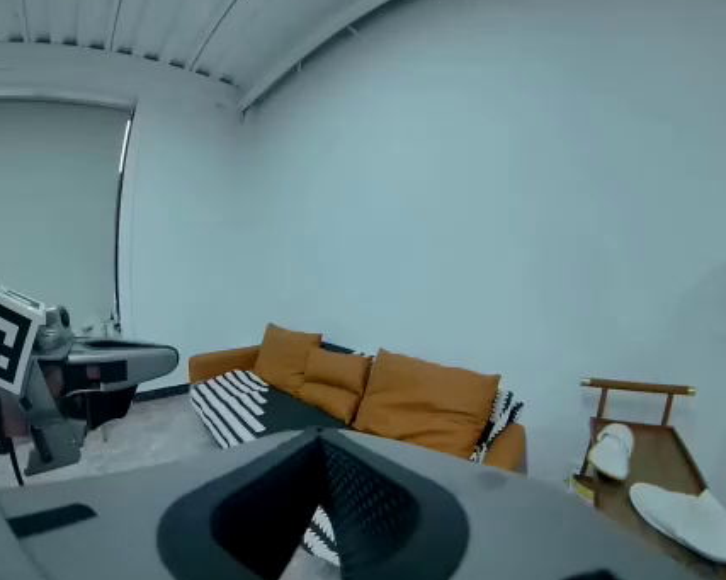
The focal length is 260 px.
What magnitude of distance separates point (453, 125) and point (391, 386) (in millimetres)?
1301

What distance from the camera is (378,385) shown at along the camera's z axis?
1104 mm

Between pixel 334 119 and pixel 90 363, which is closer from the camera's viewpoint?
pixel 90 363

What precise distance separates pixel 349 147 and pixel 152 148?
1.803m

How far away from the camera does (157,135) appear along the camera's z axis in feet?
5.595

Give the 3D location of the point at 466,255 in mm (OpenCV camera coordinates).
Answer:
(472, -156, 1149)

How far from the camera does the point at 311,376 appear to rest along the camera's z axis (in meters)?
1.319

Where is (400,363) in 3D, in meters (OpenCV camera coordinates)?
(0.167, 0.315, 1.092)

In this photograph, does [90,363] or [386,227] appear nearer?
[90,363]

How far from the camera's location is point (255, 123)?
2288mm

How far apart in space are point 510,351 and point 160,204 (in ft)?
8.771

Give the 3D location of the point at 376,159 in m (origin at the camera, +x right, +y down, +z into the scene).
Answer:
(0.094, -0.773, 1.450)

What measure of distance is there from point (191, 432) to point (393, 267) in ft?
5.533

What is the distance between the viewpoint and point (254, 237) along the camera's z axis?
2.114m

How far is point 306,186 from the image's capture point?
1770mm

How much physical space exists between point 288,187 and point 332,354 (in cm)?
134.7

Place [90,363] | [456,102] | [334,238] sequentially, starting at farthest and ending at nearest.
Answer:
[334,238] > [456,102] > [90,363]

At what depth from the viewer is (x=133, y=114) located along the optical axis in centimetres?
153.7

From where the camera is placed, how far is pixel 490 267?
1.087 meters

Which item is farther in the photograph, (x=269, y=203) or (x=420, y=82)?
(x=269, y=203)

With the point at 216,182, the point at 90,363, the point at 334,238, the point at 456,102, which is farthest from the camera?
the point at 216,182

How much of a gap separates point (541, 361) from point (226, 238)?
252.5cm

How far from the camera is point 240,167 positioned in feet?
7.767
